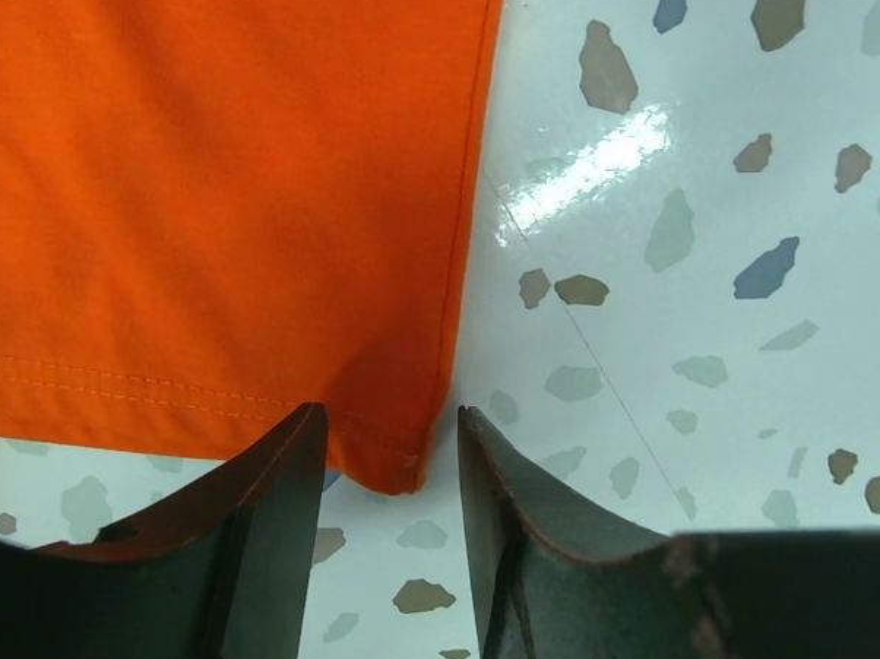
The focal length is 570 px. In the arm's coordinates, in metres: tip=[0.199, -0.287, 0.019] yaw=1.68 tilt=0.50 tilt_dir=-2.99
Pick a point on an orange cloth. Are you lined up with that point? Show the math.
Orange cloth: pixel (212, 170)
Where the gripper would land: (391, 401)
Gap right in the picture ≈ -0.042 m
Gap up in the picture ≈ 0.061 m
Picture right, in the arm's axes = (cos(yaw), sin(yaw)) = (cos(1.68), sin(1.68)) = (-0.109, 0.994)
Picture up, in the arm's axes = (-sin(yaw), cos(yaw)) = (-0.994, -0.109)
Move = gap right × picture right + gap up × picture up = -0.042 × (-0.109, 0.994) + 0.061 × (-0.994, -0.109) = (-0.056, -0.048) m
Target = tip + move = (0.199, -0.287) + (-0.056, -0.048) = (0.143, -0.335) m
Length of the move = √((-0.056)² + (-0.048)²) = 0.074 m
Lined up (within 0.02 m)? 0.074 ≥ 0.02, so no
